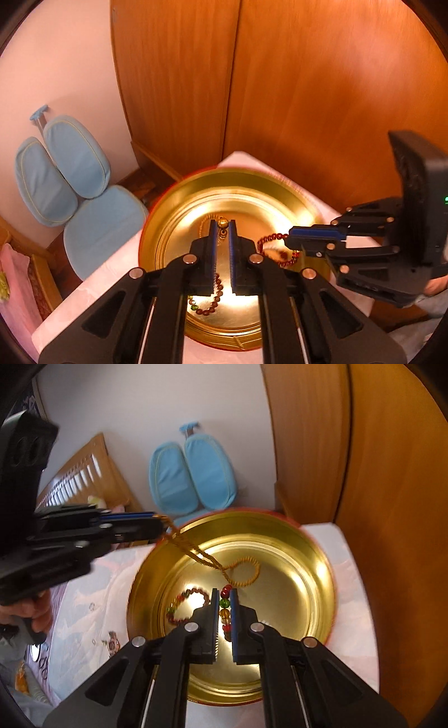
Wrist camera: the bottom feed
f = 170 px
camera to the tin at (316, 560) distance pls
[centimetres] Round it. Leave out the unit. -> 20
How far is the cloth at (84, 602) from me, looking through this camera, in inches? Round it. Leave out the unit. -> 13
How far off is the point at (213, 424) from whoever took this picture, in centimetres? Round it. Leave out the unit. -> 80
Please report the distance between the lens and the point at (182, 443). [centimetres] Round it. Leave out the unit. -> 88
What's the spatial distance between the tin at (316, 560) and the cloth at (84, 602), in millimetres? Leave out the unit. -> 527
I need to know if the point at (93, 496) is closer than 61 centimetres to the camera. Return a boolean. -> False
